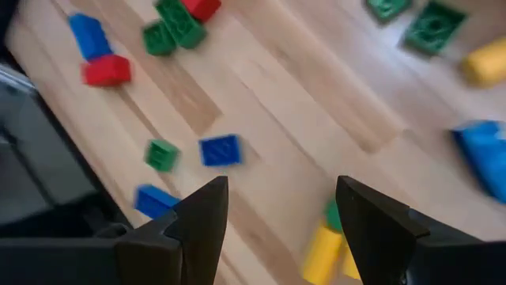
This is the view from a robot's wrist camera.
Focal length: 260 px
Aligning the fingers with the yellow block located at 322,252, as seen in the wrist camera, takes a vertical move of 0.131 metres down.
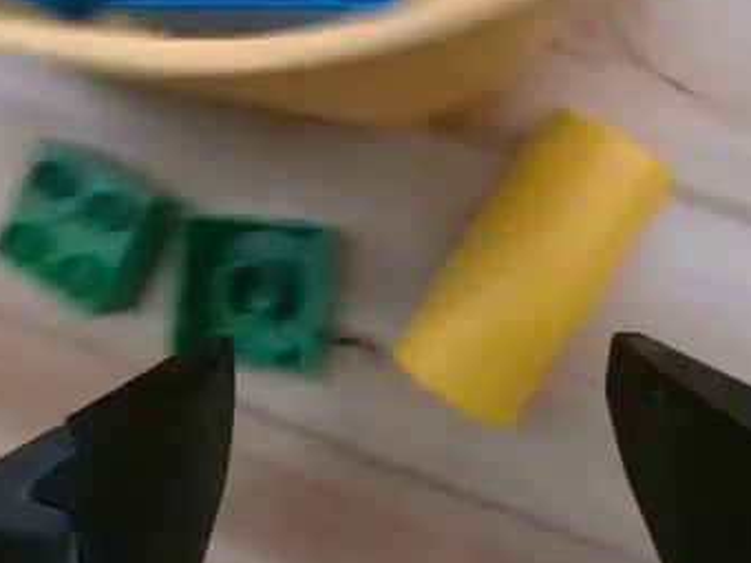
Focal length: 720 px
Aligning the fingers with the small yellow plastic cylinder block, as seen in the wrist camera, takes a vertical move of 0.003 metres up.
